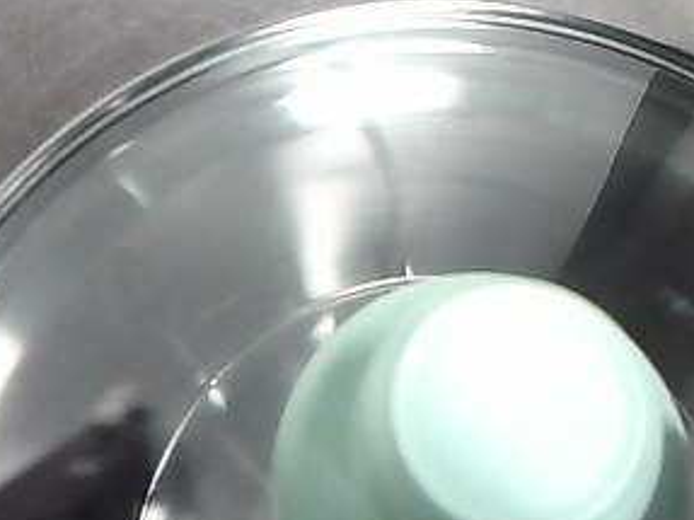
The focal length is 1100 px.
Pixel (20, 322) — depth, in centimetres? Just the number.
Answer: 15.9
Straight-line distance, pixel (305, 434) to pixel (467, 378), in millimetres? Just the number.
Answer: 27
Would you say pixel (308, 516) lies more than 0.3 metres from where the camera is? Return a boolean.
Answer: False
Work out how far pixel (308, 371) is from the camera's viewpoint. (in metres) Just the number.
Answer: 0.137
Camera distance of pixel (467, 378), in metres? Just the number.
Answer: 0.110
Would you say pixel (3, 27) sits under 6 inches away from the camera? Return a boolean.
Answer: False
